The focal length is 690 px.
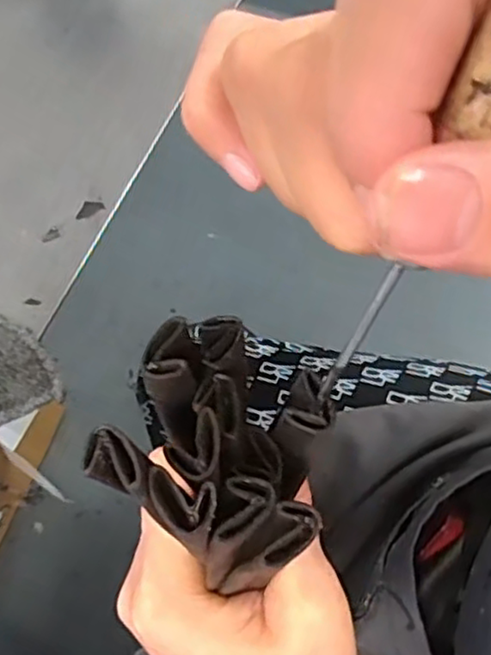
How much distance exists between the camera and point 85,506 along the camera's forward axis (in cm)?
114.7

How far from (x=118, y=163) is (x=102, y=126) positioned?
25mm

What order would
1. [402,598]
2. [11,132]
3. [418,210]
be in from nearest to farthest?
[418,210] → [11,132] → [402,598]

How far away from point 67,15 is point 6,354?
0.597 feet

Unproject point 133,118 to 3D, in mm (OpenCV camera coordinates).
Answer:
(-52, -97, 318)

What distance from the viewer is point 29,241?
0.287 metres

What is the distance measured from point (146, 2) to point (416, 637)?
35.3 cm

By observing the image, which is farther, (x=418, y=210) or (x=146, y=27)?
(x=146, y=27)

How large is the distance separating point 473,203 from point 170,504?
78 mm

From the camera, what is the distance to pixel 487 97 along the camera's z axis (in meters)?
0.098

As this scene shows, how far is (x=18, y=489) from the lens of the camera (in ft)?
3.678

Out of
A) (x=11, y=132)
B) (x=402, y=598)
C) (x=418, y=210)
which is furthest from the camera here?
(x=402, y=598)

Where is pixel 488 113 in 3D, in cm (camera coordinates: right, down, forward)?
(3.5, -3.1, 9.9)

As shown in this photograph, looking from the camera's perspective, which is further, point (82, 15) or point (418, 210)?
point (82, 15)

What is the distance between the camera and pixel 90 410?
117.7 centimetres

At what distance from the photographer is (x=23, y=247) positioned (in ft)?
0.936

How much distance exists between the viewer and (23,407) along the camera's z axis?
0.262 metres

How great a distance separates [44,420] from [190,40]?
887mm

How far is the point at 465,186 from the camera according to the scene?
9.5cm

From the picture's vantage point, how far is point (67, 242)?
28.6cm

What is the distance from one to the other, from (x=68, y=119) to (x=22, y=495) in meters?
0.932

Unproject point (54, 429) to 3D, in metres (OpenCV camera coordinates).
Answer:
(-0.309, 0.165, 1.118)
